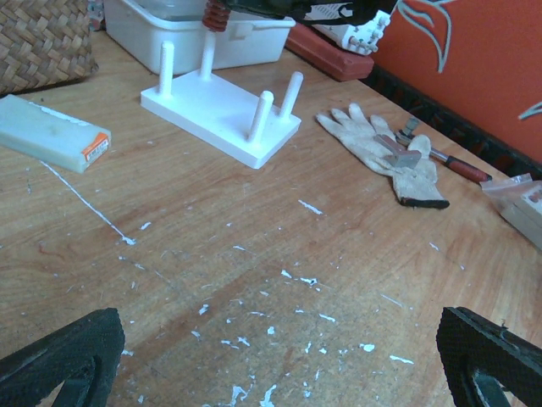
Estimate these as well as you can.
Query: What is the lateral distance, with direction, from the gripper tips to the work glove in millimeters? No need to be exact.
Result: 168 mm to the right.
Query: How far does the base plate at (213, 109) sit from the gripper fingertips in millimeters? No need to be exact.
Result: About 334 mm.
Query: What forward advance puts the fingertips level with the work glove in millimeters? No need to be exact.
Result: About 311 mm.
